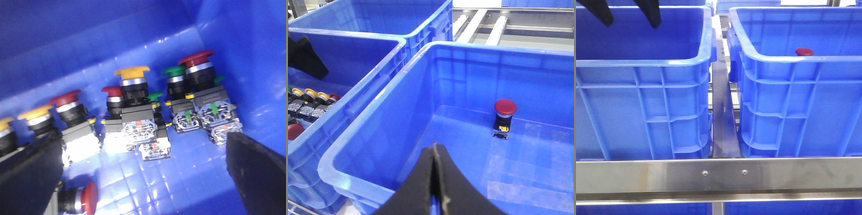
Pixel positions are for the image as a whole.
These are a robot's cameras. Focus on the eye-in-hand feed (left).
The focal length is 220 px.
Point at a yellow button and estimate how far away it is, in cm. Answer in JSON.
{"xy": [132, 71], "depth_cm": 21.3}
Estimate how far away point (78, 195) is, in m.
0.244
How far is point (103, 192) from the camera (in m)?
0.261
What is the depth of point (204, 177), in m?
0.267
